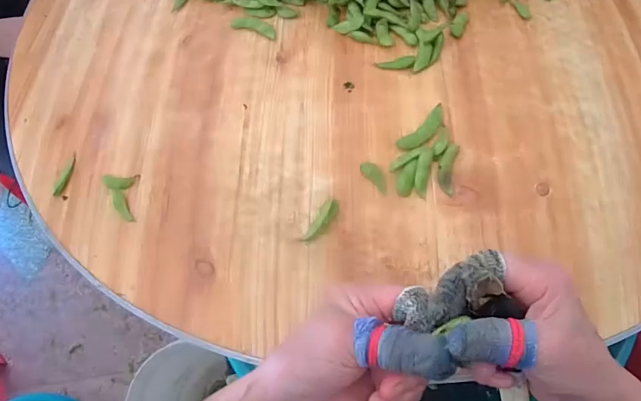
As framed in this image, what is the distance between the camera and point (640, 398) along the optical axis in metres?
0.226

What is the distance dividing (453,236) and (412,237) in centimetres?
3.4

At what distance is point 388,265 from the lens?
0.365m

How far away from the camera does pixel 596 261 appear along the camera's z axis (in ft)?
1.109

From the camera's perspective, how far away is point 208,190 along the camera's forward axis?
1.350 ft

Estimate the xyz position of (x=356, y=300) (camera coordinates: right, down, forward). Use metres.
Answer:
(0.021, 0.060, 0.273)

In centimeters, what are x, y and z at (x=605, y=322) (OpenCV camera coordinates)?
(23.4, 9.5, 32.0)

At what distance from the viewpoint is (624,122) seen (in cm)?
38.2

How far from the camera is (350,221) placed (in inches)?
15.11

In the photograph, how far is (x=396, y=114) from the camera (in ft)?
1.360

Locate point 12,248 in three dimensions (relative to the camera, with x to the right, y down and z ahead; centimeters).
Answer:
(-101.9, 12.1, 128.2)

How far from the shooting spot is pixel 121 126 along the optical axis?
45.3 cm

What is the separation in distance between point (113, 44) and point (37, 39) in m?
0.169

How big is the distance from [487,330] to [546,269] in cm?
5.5

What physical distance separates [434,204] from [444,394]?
0.523 ft

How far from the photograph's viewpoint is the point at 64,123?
474mm
